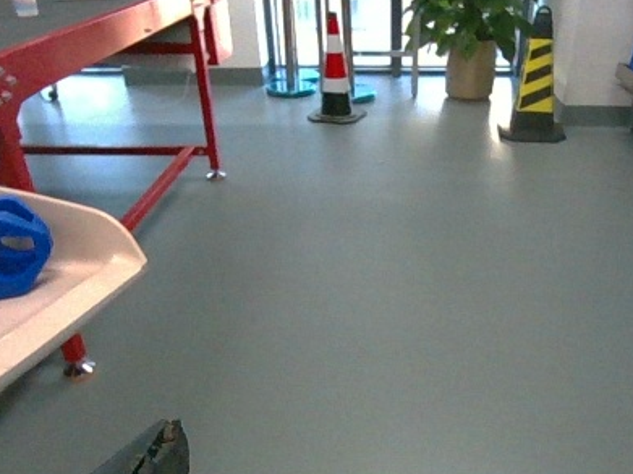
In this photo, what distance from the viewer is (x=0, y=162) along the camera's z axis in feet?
4.890

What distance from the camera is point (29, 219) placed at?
353 mm

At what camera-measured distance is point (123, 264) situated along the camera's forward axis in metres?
0.366

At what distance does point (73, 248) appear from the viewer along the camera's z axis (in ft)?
1.214

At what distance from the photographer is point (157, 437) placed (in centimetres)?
9.3

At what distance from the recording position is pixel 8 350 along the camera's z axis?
11.53 inches
